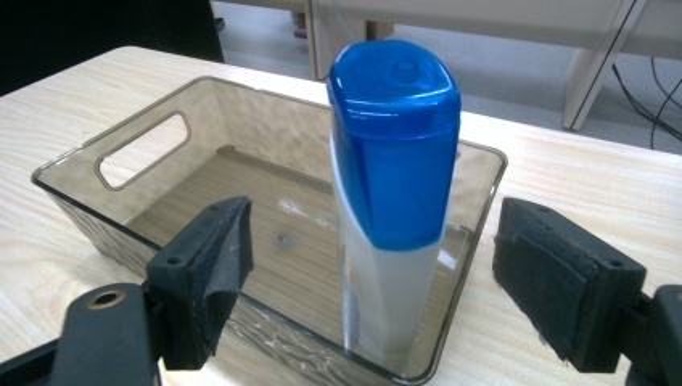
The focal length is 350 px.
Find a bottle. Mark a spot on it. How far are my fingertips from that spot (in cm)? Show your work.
Where the fingertips would meet: at (367, 220), depth ≈ 11.2 cm
Bottle: at (391, 86), depth ≈ 8.7 cm
Forward = object depth − fingertip depth = 8.7 − 11.2 = -2.5 cm
Right of the fingertips ≈ 0.4 cm
Down from the fingertips ≈ -3.5 cm
Total distance = √(forward² + right² + down²) = √((-2.5)² + 0.4² + (-3.5)²) = 4.3 cm
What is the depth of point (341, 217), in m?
0.113
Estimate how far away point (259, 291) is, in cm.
24.2
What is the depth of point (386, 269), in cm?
10.2
